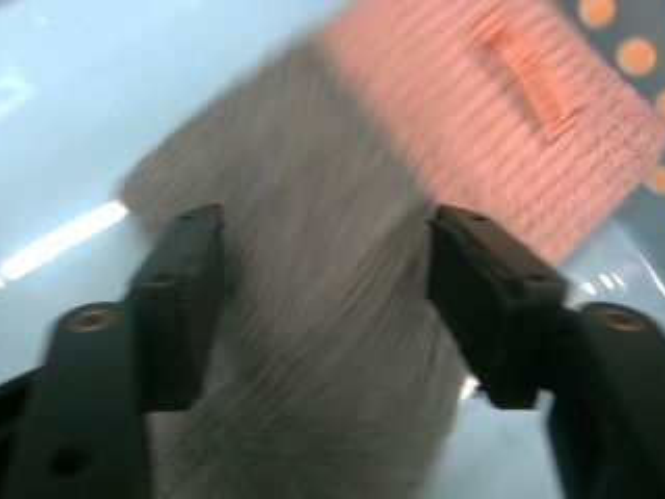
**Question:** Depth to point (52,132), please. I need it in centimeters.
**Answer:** 13.0 centimeters

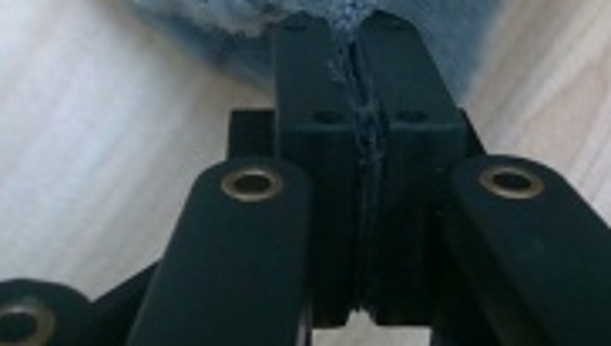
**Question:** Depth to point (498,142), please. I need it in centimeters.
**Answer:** 14.8 centimeters

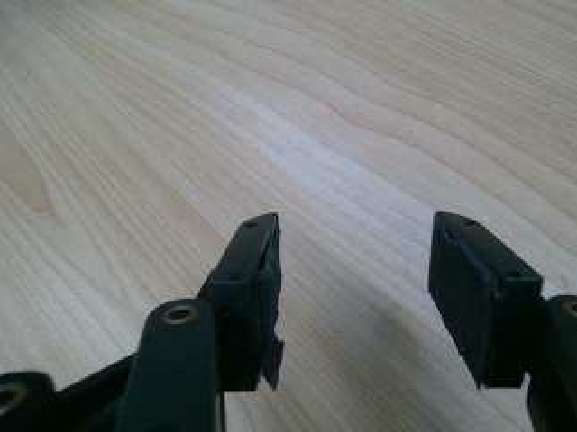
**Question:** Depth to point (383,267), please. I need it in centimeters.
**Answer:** 13.0 centimeters

